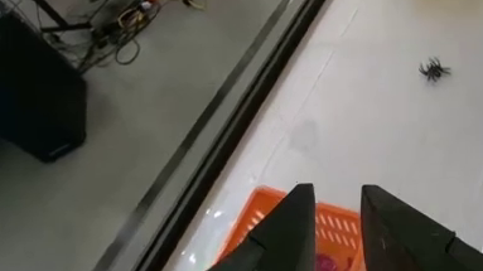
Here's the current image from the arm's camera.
the black spider at (433, 71) horizontal side vs hand: right
Up/down (gripper camera) from the gripper axis to the small orange plastic basket at (338, 242): down
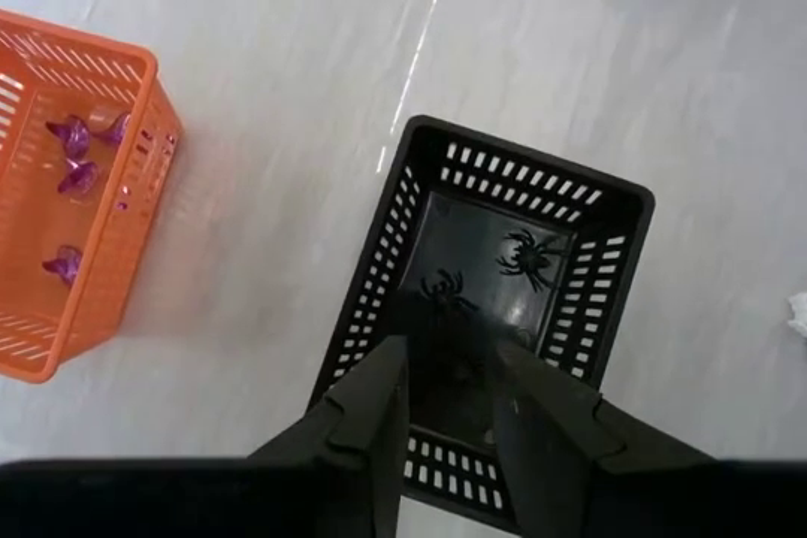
the black basket at (508, 232) horizontal side vs hand: right
Up/down (gripper camera) from the gripper axis to the orange basket at (20, 72): up
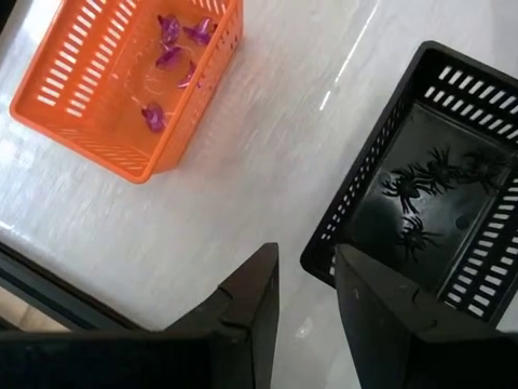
the black basket at (487, 146) horizontal side vs hand: right
